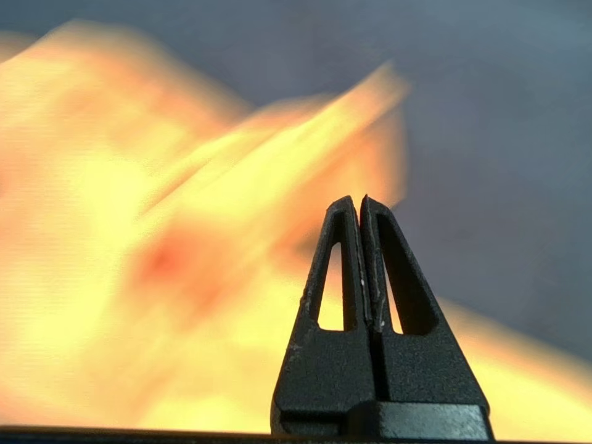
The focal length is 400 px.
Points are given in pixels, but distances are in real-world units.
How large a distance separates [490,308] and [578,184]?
71mm

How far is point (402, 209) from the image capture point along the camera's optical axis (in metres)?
0.187

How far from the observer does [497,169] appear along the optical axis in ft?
0.592

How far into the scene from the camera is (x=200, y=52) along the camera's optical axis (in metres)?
0.207

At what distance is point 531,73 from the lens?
178 mm

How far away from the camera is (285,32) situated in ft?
0.653

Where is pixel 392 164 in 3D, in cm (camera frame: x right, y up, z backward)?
(4.6, 2.8, -18.8)

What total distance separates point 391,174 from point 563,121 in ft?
0.276

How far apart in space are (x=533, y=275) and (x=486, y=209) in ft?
0.124

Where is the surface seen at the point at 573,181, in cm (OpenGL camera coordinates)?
(13.0, 1.9, -17.7)

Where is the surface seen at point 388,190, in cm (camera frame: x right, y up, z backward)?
(4.5, 1.6, -19.3)

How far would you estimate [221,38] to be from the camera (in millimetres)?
206

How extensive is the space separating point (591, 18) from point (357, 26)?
10.9 cm

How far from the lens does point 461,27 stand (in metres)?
0.184

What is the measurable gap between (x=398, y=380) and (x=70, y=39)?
248 mm

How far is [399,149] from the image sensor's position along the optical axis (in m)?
0.188

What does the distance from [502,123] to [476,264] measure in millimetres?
68

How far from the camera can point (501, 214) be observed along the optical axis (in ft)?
0.590
